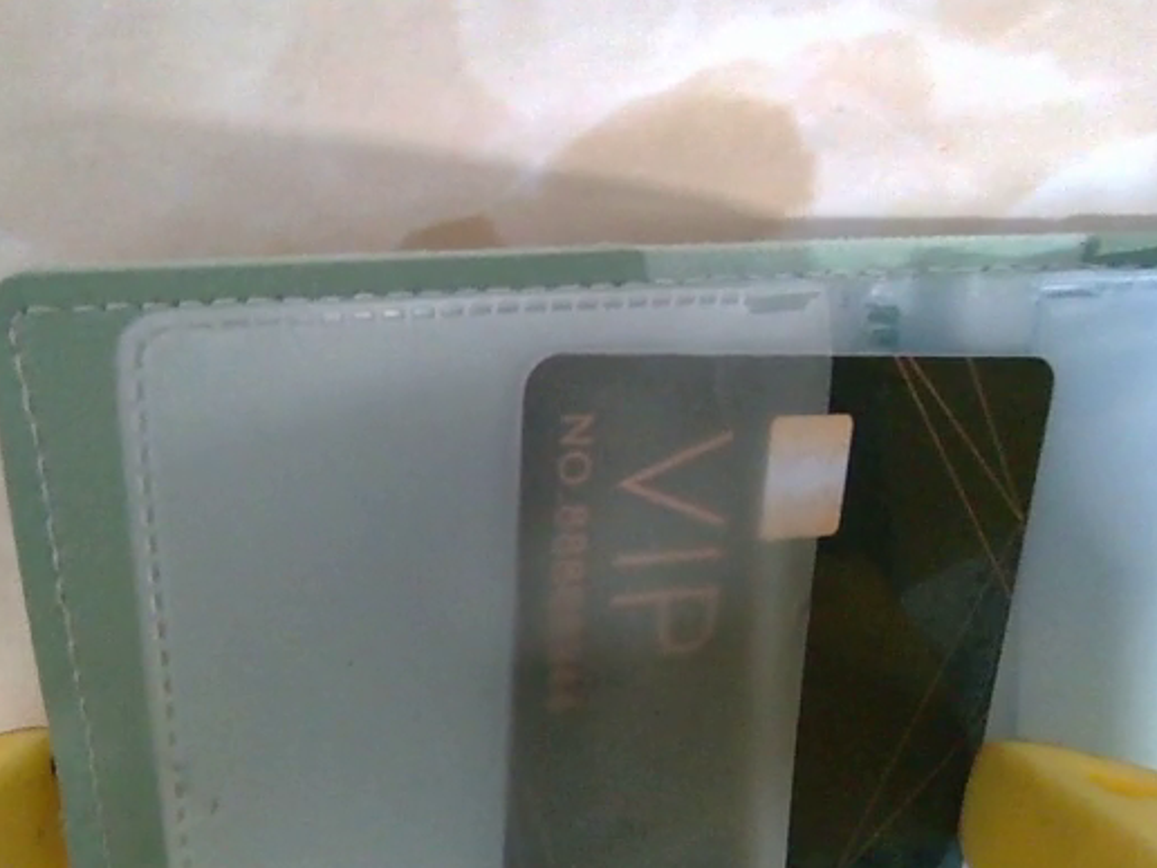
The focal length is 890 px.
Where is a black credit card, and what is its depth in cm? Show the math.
Location: (685, 853)
Endpoints: (517, 663), (990, 683)
Span in the image = √((990 - 517)² + (683 - 663)²) = 473 px
True span ≈ 5.0 cm
Depth = focal length × true span / span in the image = 890 × 5.0 / 473 = 9.4 cm
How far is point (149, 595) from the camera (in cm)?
8.3
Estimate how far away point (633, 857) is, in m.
0.092
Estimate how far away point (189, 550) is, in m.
0.082
